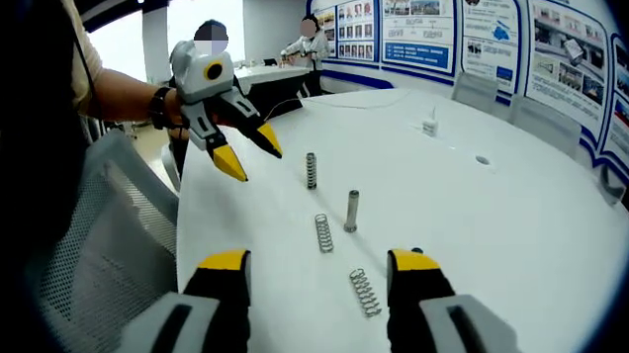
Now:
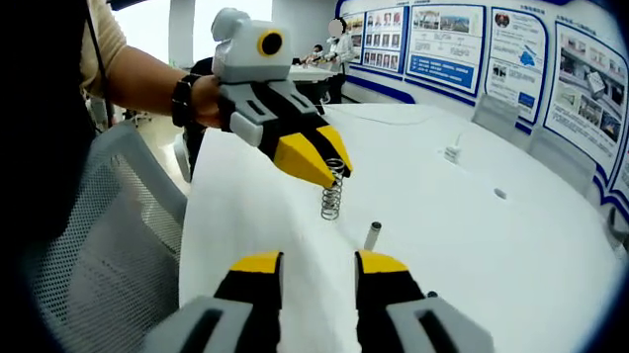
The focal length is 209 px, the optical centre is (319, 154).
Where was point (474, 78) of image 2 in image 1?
[449, 58]
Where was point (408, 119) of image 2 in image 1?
[383, 101]
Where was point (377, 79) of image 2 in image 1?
[354, 70]
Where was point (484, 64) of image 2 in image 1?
[458, 44]
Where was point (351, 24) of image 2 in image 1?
[323, 19]
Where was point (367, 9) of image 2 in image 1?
[337, 3]
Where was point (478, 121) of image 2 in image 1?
[458, 98]
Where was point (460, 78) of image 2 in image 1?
[436, 60]
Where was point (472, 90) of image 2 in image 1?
[449, 70]
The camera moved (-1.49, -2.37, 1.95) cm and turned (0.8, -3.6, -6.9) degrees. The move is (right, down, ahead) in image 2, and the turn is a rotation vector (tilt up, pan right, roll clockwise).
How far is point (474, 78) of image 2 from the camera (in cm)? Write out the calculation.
Same point in image 1: (449, 58)
Lens distortion: too large to triangulate
Depth by eye ≈ 164.9 cm
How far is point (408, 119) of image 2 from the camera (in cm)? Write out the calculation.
Same point in image 1: (383, 101)
Lens distortion: too large to triangulate
Depth by eye ≈ 76.2 cm
